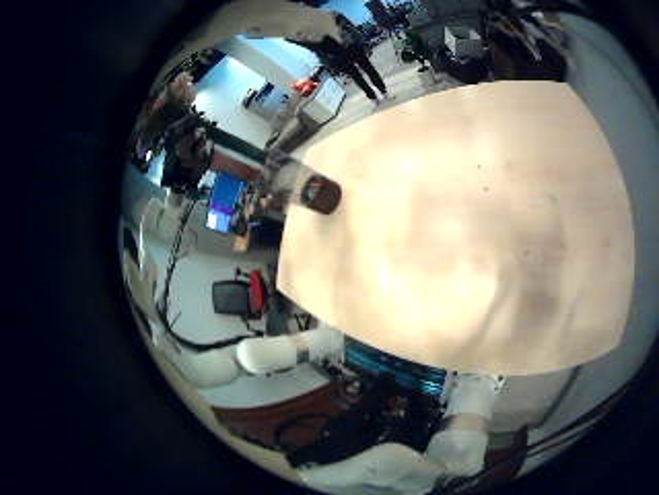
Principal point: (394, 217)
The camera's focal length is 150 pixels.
- camera-nearest of the spot at (532,260) and the spot at (281,273): The spot at (532,260)
- the spot at (476,320) depth: 0.231 metres
- camera-to-spot at (462,271) distance: 0.271 metres
- sensor-to-spot at (507,180) distance: 0.268 metres
- camera range gap the spot at (332,110) over the spot at (344,308): 1.917 metres
- the spot at (507,180)–the spot at (281,273) distance: 0.887 metres
